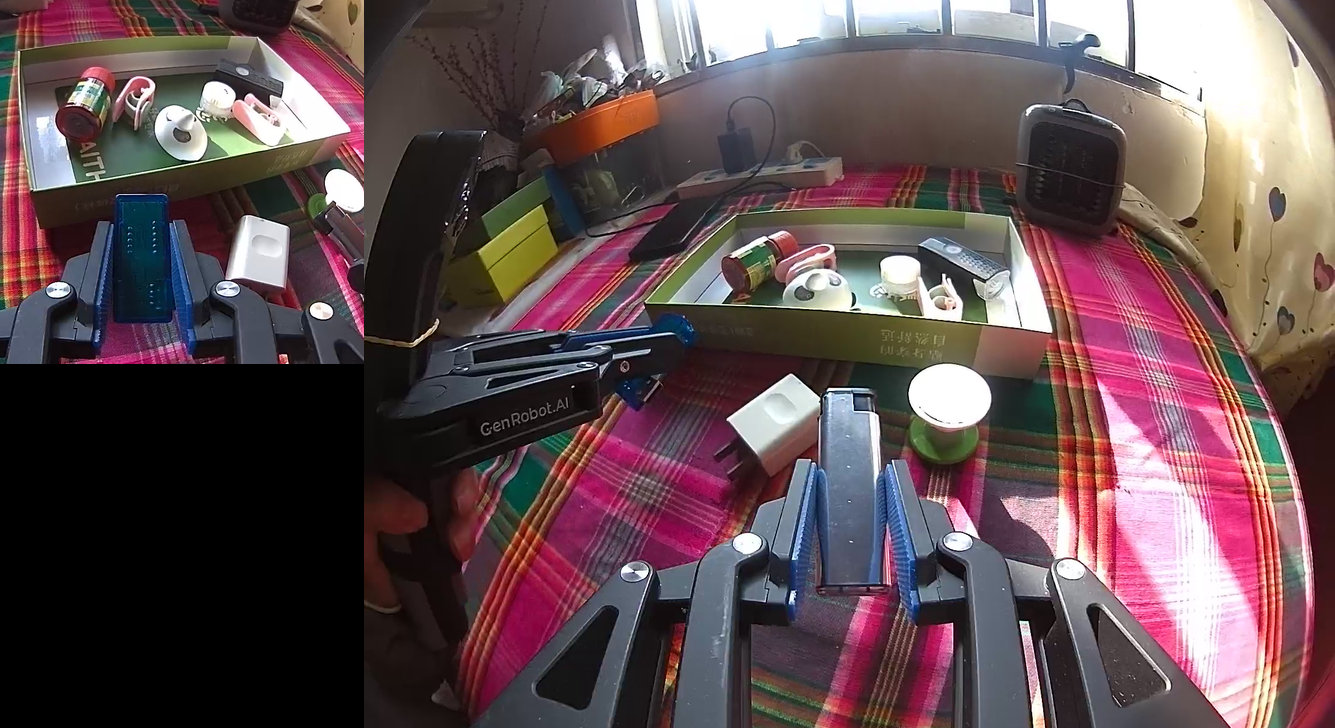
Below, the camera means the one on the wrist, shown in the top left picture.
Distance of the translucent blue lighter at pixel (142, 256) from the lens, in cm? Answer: about 11 centimetres
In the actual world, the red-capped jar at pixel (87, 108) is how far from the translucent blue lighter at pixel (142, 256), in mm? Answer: about 106 millimetres
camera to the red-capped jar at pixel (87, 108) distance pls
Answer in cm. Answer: about 19 centimetres
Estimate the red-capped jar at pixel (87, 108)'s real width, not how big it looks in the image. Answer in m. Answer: about 0.03 metres
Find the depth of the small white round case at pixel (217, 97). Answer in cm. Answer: about 24 centimetres
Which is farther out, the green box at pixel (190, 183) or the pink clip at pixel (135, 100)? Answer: the pink clip
